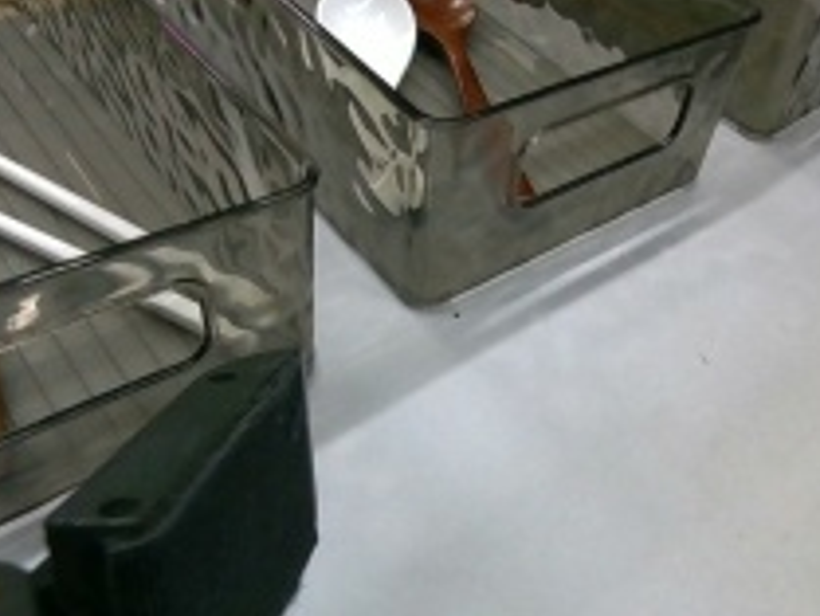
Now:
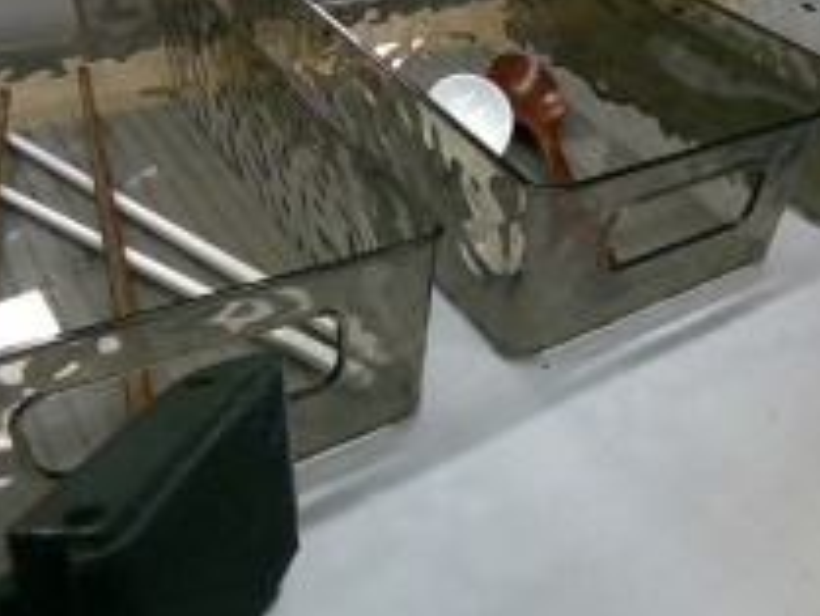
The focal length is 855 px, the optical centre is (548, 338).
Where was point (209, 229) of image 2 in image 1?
[66, 169]
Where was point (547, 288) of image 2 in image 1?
[453, 229]
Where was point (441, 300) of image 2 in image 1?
[336, 245]
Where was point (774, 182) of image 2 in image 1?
[705, 96]
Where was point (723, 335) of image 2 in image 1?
[652, 269]
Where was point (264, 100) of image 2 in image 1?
[113, 16]
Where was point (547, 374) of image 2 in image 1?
[458, 324]
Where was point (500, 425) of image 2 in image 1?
[406, 386]
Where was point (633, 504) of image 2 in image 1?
[555, 468]
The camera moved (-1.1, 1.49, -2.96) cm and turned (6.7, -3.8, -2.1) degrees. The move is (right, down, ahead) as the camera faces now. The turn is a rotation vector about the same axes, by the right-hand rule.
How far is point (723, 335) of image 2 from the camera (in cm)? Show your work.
Match in image 1: (652, 269)
Lens distortion: small
With the camera's turn undone = (652, 269) rotated by (-6.7, 3.8, 2.1) degrees = (710, 374)
Parallax in y = 374 − 335 = 39 px
Pixels from centre = 374 − 338 = 36 px
Depth = (focal length × move down − pixels from centre × move ahead) / parallax = (855 × 1.49 − 36 × (-2.96)) / 39 = (1273.95 − (-106.56)) / 39 = 1380.51 / 39 = 35.4 cm
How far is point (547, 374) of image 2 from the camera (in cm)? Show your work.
Match in image 1: (458, 324)
Lens distortion: small
With the camera's turn undone = (458, 324) rotated by (-6.7, 3.8, 2.1) degrees = (514, 422)
Parallax in y = 422 − 374 = 48 px
Pixels from centre = 422 − 338 = 84 px
Depth = (focal length × move down − pixels from centre × move ahead) / parallax = (855 × 1.49 − 84 × (-2.96)) / 48 = (1273.95 − (-248.64)) / 48 = 1522.59 / 48 = 31.7 cm
